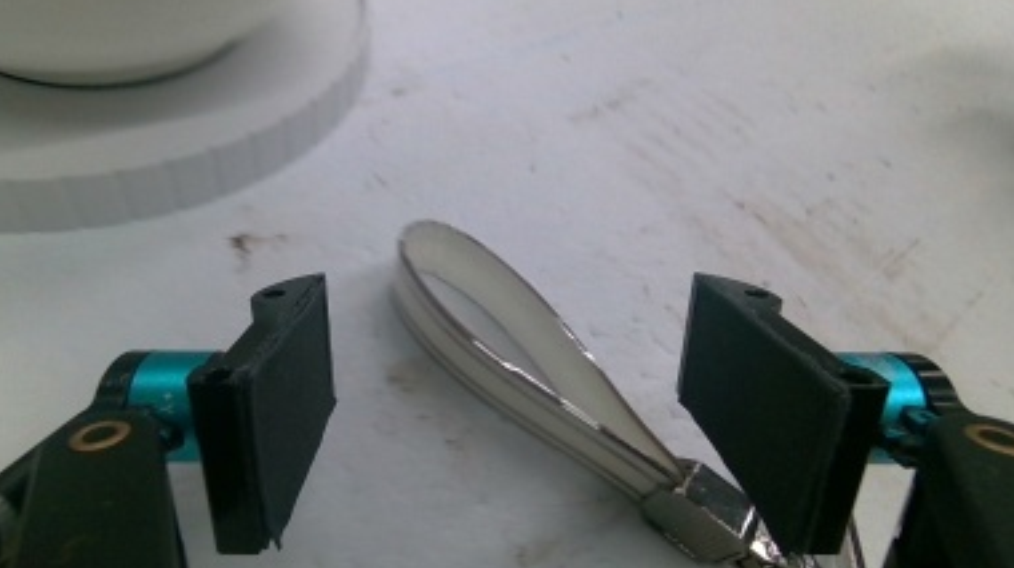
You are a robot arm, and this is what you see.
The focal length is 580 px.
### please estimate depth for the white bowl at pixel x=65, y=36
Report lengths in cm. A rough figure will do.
The camera is 11 centimeters from the white bowl at pixel x=65, y=36.

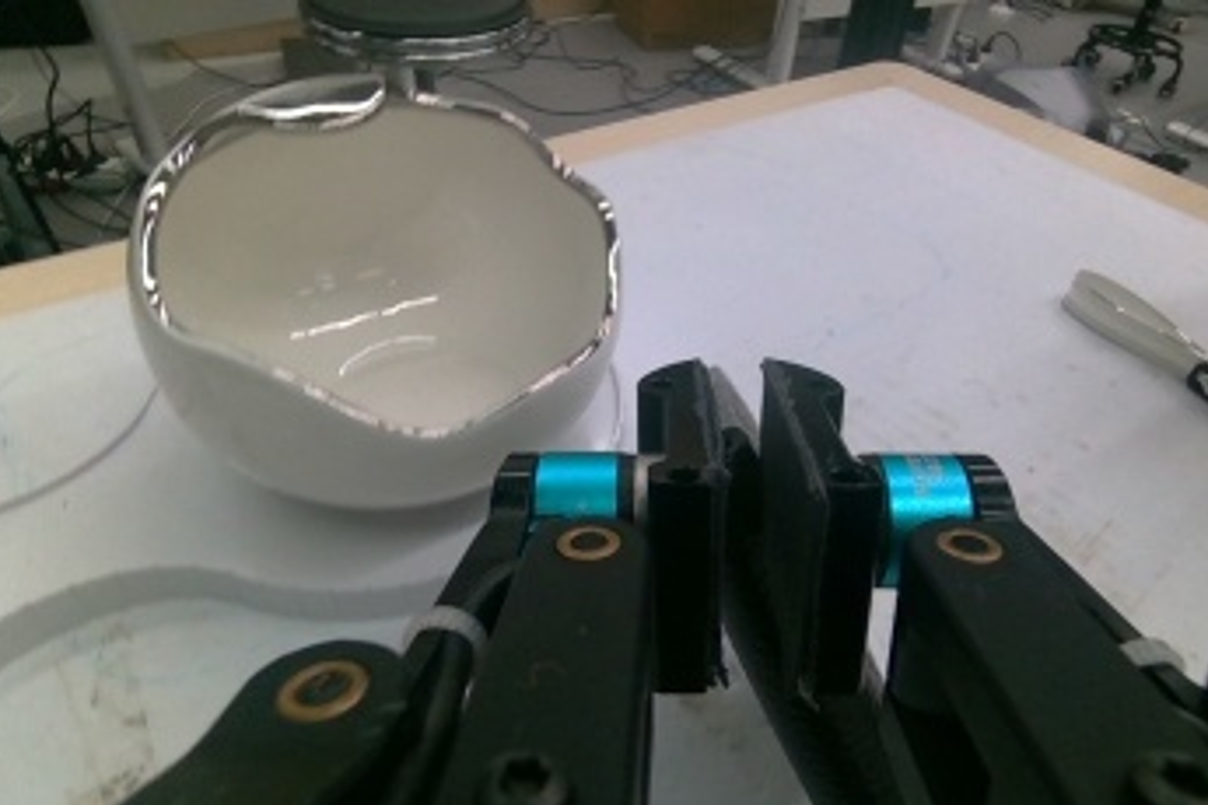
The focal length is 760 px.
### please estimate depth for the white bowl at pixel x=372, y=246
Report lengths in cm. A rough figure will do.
The camera is 27 centimeters from the white bowl at pixel x=372, y=246.

